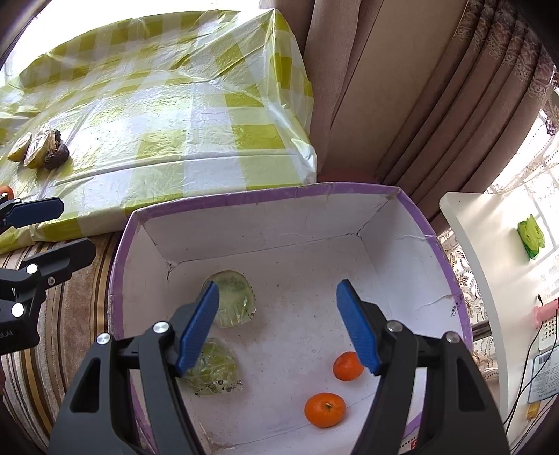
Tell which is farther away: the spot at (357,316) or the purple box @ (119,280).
It's the purple box @ (119,280).
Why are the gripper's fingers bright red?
The gripper's fingers aren't red; they are black.
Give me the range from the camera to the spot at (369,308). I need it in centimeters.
Close to 8.6 centimetres.
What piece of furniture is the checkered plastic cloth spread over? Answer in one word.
Table
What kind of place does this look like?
Indoors, a room in a home
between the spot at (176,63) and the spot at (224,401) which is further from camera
It's the spot at (176,63).
